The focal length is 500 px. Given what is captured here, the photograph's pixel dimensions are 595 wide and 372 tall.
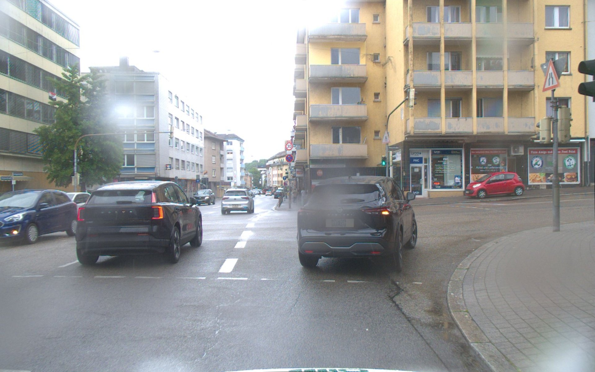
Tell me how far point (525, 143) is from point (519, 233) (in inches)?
938

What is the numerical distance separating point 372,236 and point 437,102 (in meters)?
27.5

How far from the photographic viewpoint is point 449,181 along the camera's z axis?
112ft

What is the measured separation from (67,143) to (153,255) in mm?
39342

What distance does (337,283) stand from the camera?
7948mm

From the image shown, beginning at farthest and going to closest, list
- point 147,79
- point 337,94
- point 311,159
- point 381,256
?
point 147,79
point 337,94
point 311,159
point 381,256

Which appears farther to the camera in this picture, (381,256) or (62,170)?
(62,170)

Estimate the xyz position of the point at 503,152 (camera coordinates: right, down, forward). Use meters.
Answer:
(13.82, -1.96, 34.47)

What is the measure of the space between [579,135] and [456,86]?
9.43 m

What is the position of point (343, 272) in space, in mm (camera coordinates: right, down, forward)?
(673, 1381, 8134)

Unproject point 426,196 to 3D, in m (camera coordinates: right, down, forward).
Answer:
(8.50, 0.88, 34.27)

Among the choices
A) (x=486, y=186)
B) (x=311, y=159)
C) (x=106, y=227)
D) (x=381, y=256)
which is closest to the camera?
(x=381, y=256)

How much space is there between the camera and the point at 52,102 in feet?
159

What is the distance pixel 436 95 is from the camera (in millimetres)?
33516

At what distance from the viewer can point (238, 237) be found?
46.1 feet

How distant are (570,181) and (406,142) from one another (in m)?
11.7

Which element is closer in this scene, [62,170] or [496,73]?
[496,73]

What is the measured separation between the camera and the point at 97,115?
45223 millimetres

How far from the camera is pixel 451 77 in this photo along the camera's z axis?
3241cm

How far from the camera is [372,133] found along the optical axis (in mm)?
39618

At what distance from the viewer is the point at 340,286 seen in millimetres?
8099

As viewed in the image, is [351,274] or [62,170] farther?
[62,170]

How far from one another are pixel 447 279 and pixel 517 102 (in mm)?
29223
